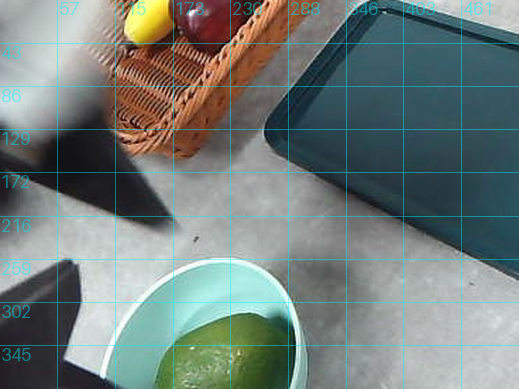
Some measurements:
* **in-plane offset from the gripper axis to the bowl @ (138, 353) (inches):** left 4.1 / down 7.5
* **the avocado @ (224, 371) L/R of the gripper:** left
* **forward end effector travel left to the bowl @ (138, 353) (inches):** 7.8
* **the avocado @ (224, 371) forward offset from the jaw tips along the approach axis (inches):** 6.7
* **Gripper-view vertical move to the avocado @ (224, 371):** down
